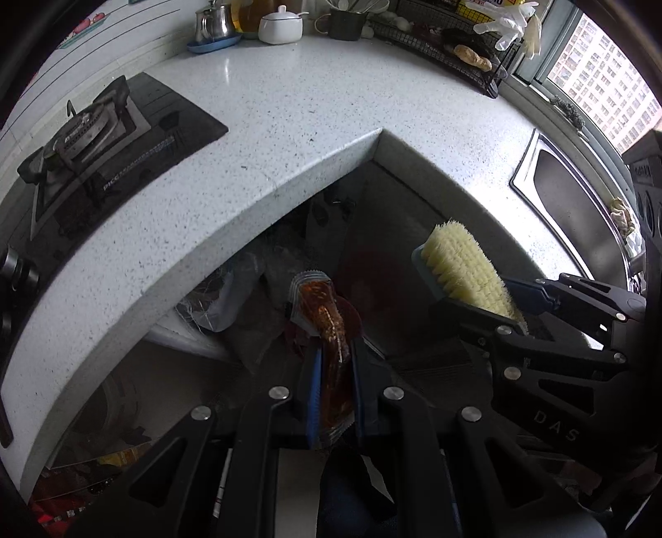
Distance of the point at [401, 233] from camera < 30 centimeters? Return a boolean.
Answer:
false
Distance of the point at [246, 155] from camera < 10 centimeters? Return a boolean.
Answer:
false
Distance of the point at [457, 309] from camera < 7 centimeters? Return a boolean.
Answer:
false
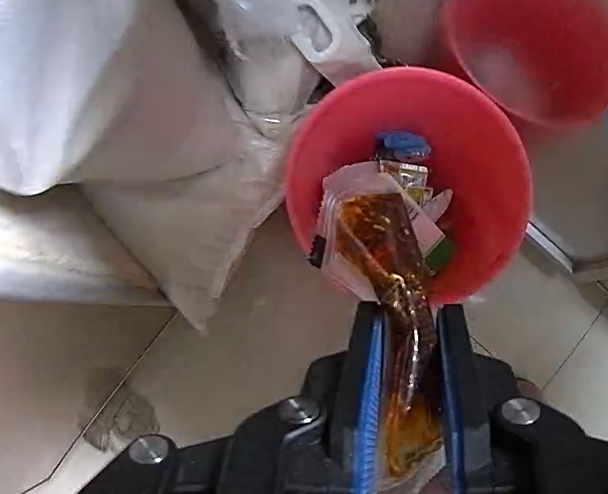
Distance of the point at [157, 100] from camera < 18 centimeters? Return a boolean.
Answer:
false
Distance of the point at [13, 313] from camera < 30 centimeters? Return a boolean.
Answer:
false
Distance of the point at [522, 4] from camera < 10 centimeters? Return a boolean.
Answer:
false
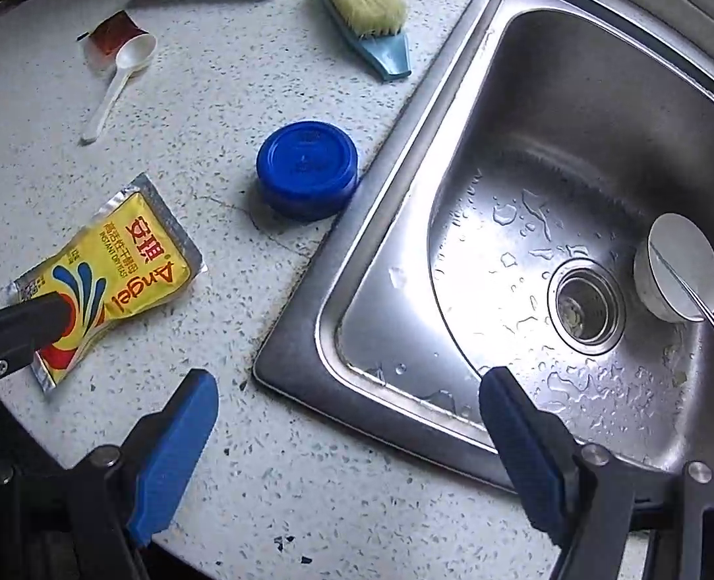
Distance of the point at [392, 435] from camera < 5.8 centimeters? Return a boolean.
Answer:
false
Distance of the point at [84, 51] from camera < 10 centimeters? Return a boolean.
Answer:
false
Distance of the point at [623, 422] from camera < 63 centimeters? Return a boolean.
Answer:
true
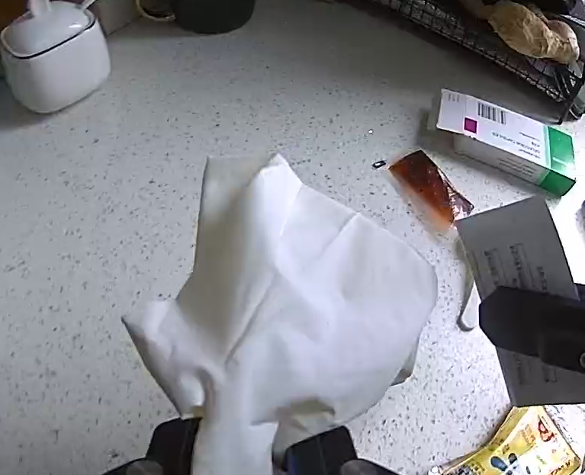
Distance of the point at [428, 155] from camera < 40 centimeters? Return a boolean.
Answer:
true
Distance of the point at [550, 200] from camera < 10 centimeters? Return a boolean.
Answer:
false
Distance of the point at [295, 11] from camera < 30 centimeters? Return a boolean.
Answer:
false
